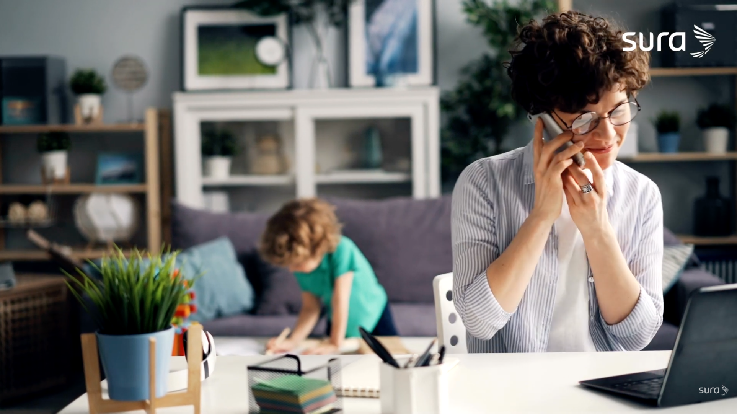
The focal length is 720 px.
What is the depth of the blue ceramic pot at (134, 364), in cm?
96.6
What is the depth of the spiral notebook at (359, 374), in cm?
116.8
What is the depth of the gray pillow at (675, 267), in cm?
280.5
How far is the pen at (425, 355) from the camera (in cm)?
95.2
